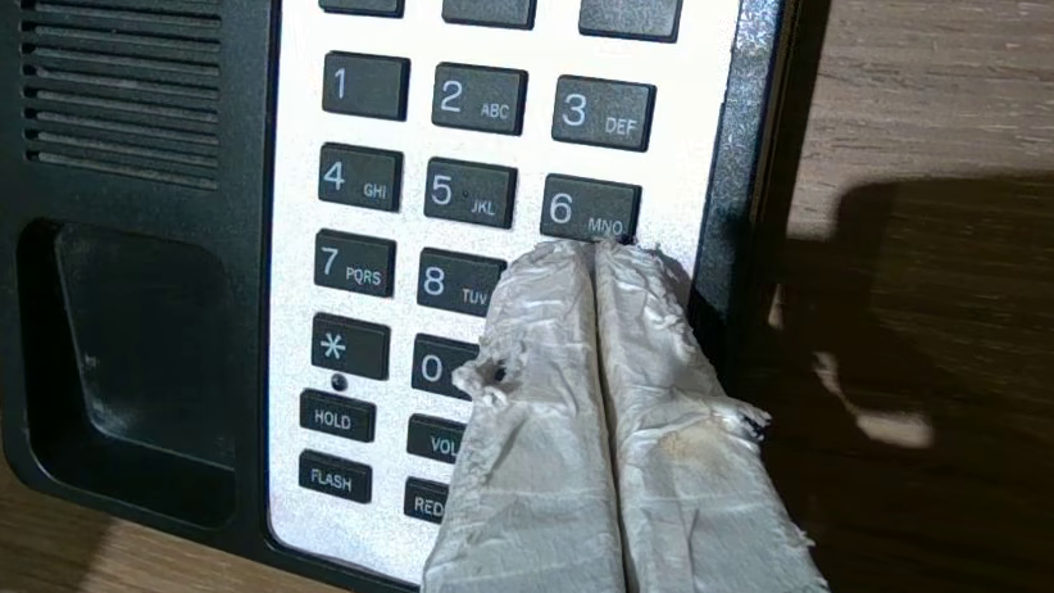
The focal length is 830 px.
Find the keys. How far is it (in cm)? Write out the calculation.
Position in the image: (475, 122)
Endpoints: (433, 92), (523, 103)
Apparent span = sqrt((523 - 433)**2 + (103 - 92)**2) = 91 px
Actual span ~ 1.5 cm
Depth = focal length * actual span / apparent span = 830 * 1.5 / 91 = 13.7 cm
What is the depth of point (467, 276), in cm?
13.7
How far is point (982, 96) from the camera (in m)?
0.142
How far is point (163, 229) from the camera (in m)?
0.155
